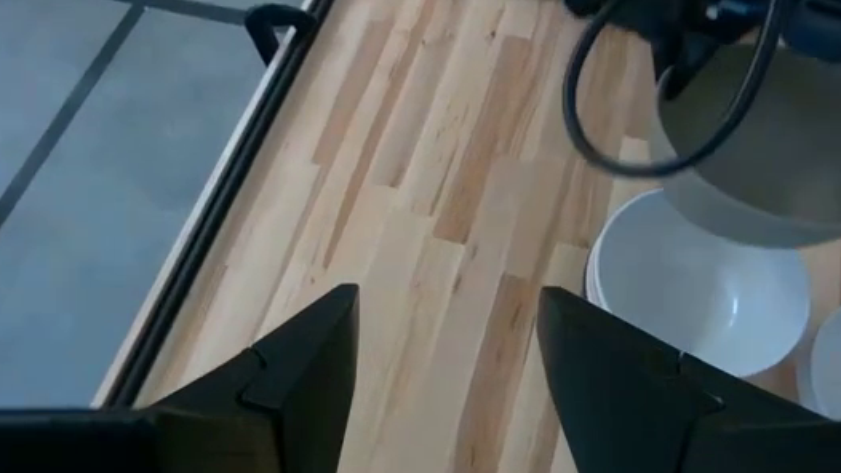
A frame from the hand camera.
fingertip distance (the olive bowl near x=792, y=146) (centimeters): 34
